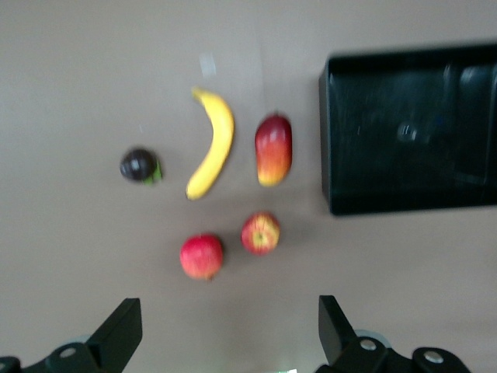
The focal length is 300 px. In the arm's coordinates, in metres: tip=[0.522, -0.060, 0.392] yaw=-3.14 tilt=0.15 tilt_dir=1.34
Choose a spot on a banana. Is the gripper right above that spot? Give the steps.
Banana: at (218, 110)
Spot straight below the gripper: (252, 173)
Error right in the picture ≈ -0.054 m
Error up in the picture ≈ 0.112 m
Picture right, in the arm's axes = (cos(yaw), sin(yaw)) = (cos(-3.14), sin(-3.14)) = (-1.000, -0.002)
Picture up, in the arm's axes = (-sin(yaw), cos(yaw)) = (0.002, -1.000)
Move = error right × picture right + error up × picture up = -0.054 × (-1.000, -0.002) + 0.112 × (0.002, -1.000) = (0.054, -0.112) m
New position = tip + move = (0.522, -0.060) + (0.054, -0.112) = (0.576, -0.172) m
Distance to move = √(0.054² + (-0.112)²) = 0.124 m
Lined up (within 0.02 m)? 0.124 ≥ 0.02, so no
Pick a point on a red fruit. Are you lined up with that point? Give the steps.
Red fruit: at (273, 135)
Spot straight below the gripper: (252, 173)
Error right in the picture ≈ 0.036 m
Error up in the picture ≈ 0.071 m
Picture right, in the arm's axes = (cos(yaw), sin(yaw)) = (cos(-3.14), sin(-3.14)) = (-1.000, -0.002)
Picture up, in the arm's axes = (-sin(yaw), cos(yaw)) = (0.002, -1.000)
Move = error right × picture right + error up × picture up = 0.036 × (-1.000, -0.002) + 0.071 × (0.002, -1.000) = (-0.036, -0.071) m
New position = tip + move = (0.522, -0.060) + (-0.036, -0.071) = (0.486, -0.131) m
Distance to move = √((-0.036)² + (-0.071)²) = 0.080 m
Lined up (within 0.02 m)? 0.080 ≥ 0.02, so no
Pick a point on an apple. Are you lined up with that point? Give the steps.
Apple: at (261, 227)
Spot straight below the gripper: (252, 173)
Error right in the picture ≈ 0.015 m
Error up in the picture ≈ -0.083 m
Picture right, in the arm's axes = (cos(yaw), sin(yaw)) = (cos(-3.14), sin(-3.14)) = (-1.000, -0.002)
Picture up, in the arm's axes = (-sin(yaw), cos(yaw)) = (0.002, -1.000)
Move = error right × picture right + error up × picture up = 0.015 × (-1.000, -0.002) + (-0.083) × (0.002, -1.000) = (-0.015, 0.083) m
New position = tip + move = (0.522, -0.060) + (-0.015, 0.083) = (0.507, 0.023) m
Distance to move = √((-0.015)² + 0.083²) = 0.084 m
Lined up (within 0.02 m)? 0.084 ≥ 0.02, so no
